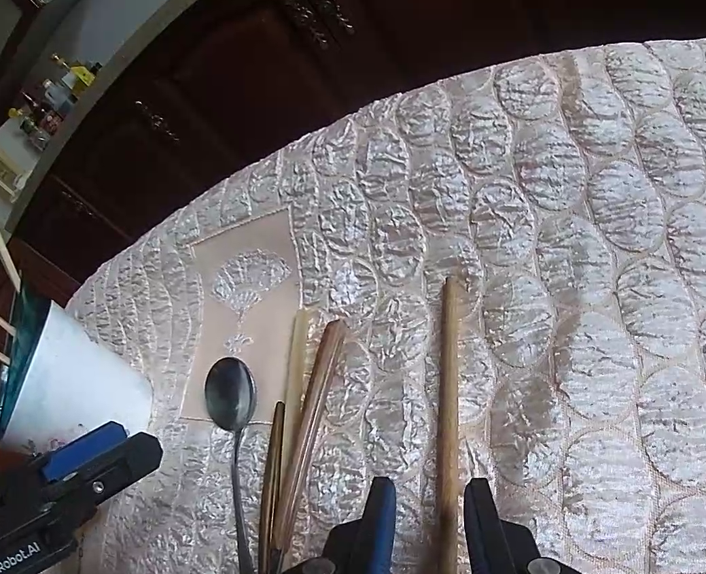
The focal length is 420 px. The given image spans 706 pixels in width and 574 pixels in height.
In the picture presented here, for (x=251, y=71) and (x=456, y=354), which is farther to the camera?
(x=251, y=71)

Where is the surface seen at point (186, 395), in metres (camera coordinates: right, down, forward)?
(-0.116, 0.068, 0.263)

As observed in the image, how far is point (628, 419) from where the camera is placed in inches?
4.48

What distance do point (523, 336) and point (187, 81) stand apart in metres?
0.86

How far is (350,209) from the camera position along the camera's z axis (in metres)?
0.23

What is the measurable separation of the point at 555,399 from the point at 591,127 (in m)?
0.12

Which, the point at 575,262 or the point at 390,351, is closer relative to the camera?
the point at 575,262

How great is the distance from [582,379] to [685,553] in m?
0.07

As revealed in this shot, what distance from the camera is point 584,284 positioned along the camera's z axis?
5.93 inches

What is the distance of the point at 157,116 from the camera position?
814mm

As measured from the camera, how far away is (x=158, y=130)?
84.3 cm

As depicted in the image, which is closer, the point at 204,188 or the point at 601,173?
the point at 601,173

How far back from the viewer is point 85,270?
1.24 metres

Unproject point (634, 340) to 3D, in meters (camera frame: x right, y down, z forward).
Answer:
(0.103, 0.015, 0.127)

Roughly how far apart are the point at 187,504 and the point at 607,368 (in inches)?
9.00

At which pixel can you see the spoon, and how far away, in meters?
(229, 392), 0.223 meters

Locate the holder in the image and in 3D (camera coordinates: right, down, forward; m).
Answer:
(71, 377), at (-0.196, 0.048, 0.235)

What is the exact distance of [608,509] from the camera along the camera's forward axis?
9.9 centimetres

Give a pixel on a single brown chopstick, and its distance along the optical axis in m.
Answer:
(450, 445), 0.145 m

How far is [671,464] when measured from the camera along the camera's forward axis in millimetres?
96
